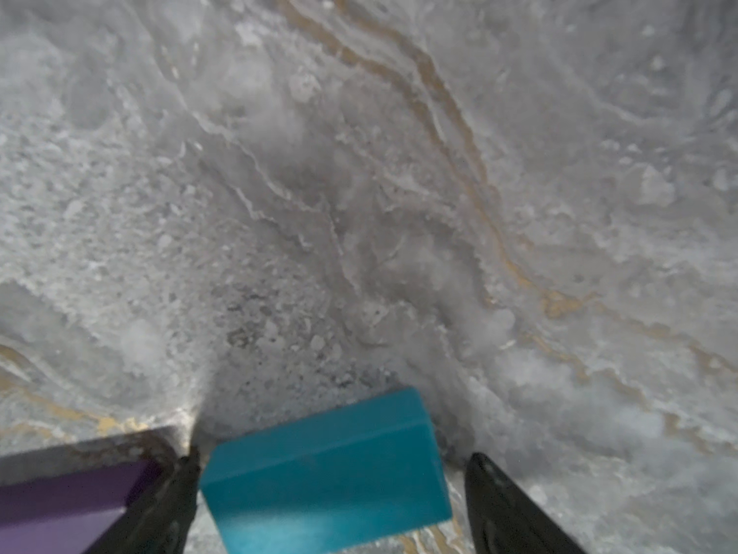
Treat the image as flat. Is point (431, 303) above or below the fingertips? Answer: Point (431, 303) appears above the fingertips in the image.
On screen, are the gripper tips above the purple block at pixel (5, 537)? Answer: Yes.
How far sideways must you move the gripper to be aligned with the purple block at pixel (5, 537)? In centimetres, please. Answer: 8.6 centimetres to the left, approximately.
